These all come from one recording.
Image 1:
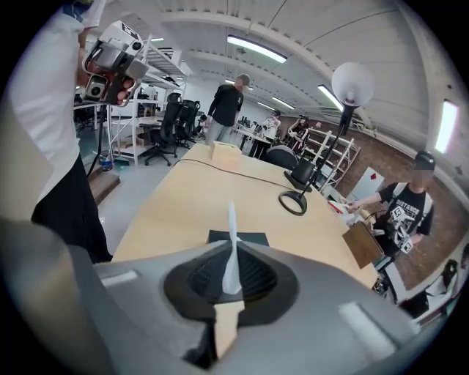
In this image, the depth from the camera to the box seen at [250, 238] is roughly 192 mm.
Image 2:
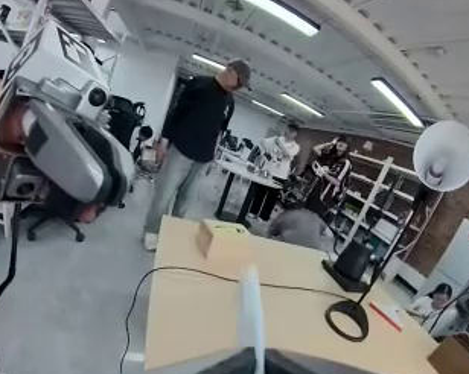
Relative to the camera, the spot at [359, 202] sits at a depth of 4311 mm.
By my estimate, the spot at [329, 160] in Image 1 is 3071 mm from the camera.
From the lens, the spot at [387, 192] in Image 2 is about 3776 mm away.
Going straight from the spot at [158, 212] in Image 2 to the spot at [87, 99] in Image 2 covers 1926 mm.
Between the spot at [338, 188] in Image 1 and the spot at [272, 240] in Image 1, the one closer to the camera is the spot at [272, 240] in Image 1.
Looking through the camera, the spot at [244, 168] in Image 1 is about 639 mm away.
